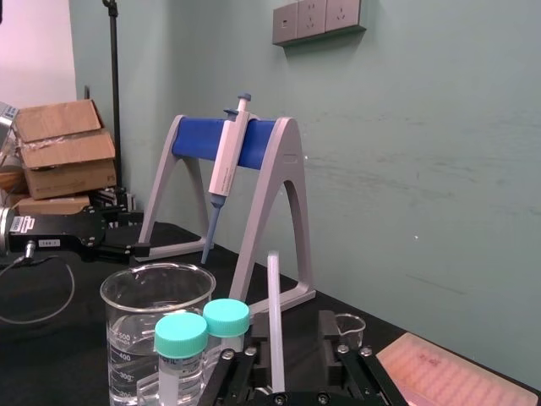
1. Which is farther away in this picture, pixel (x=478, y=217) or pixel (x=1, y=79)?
Pixel (x=1, y=79).
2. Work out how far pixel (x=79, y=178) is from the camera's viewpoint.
65.9 in.
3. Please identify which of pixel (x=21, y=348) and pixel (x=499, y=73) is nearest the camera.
Pixel (x=21, y=348).
